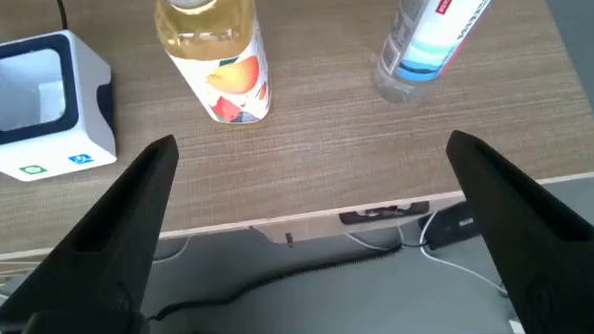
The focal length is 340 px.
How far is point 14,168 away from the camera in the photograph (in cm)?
32.4

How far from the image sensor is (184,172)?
0.360m

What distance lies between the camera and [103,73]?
370 millimetres

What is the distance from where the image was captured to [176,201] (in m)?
0.349

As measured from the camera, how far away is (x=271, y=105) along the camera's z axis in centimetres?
38.2

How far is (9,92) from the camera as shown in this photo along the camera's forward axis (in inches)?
13.23

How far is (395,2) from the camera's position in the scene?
0.415m
